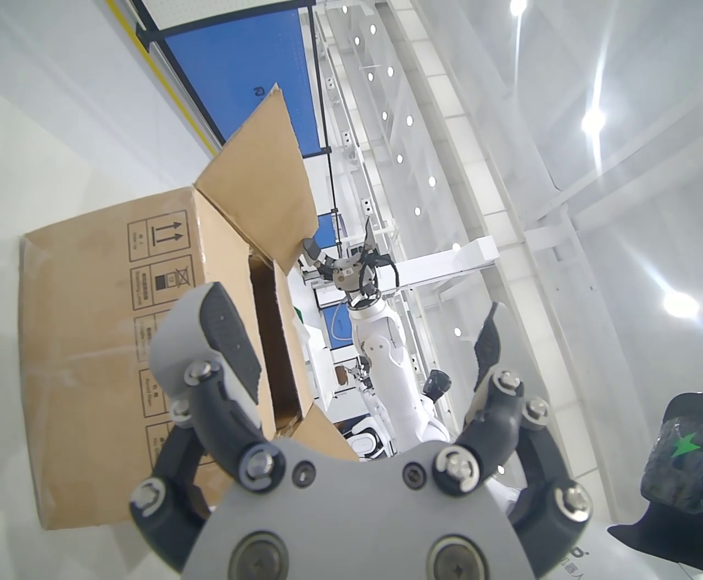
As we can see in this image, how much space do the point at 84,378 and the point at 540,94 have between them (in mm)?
5347

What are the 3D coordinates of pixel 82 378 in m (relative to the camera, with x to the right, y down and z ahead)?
(-0.199, 0.064, 0.175)

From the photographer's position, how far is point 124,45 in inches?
54.50

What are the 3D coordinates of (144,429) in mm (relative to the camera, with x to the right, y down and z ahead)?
(-147, 95, 169)

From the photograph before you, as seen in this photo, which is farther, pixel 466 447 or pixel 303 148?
pixel 303 148

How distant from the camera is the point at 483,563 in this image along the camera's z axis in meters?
0.044

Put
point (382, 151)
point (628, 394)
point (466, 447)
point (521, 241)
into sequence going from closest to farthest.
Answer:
point (466, 447), point (628, 394), point (521, 241), point (382, 151)

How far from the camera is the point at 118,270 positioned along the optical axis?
0.190 meters

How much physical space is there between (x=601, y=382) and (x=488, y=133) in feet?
15.231

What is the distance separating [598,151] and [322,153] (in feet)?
11.559

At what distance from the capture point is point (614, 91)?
8.946 ft

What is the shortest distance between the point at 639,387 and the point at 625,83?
12.811 feet

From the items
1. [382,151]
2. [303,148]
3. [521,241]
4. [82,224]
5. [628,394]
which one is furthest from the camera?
[382,151]

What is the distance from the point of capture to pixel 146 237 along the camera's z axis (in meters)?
0.196

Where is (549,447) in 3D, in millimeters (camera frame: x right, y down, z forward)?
(54, 45, 71)

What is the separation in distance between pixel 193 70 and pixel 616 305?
547.8 centimetres

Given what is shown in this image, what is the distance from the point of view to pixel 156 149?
1.542m

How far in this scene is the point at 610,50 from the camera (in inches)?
101.31

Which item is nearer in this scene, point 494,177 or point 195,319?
point 195,319

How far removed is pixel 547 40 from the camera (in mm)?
3226

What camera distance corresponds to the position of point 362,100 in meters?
7.096

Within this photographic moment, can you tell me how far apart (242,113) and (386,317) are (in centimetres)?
266.9

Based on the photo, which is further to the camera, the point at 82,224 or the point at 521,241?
the point at 521,241
